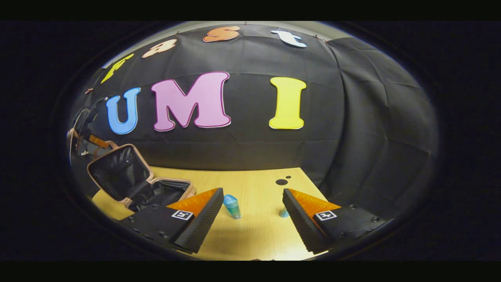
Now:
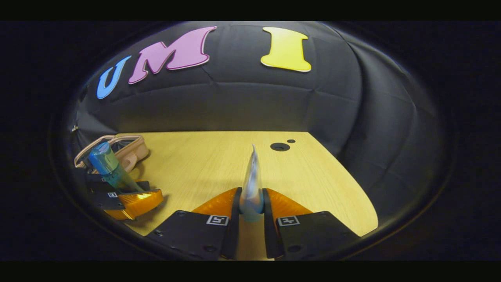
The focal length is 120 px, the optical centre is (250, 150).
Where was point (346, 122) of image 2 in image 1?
[329, 155]
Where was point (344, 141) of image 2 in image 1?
[327, 170]
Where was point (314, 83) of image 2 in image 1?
[305, 135]
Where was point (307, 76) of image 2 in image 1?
[300, 131]
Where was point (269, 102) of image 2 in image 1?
[273, 153]
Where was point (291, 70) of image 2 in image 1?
[289, 129]
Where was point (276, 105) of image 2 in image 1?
[278, 154]
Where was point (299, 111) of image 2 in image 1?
[293, 155]
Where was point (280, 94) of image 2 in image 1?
[281, 147]
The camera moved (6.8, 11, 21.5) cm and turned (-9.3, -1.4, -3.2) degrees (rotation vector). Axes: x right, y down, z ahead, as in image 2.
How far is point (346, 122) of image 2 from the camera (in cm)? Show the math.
Same point in image 1: (329, 155)
Lens distortion: too large to triangulate
Depth by eye ≈ 39.0 cm
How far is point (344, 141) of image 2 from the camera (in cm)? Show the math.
Same point in image 1: (327, 170)
Lens distortion: too large to triangulate
Depth by eye ≈ 45.9 cm
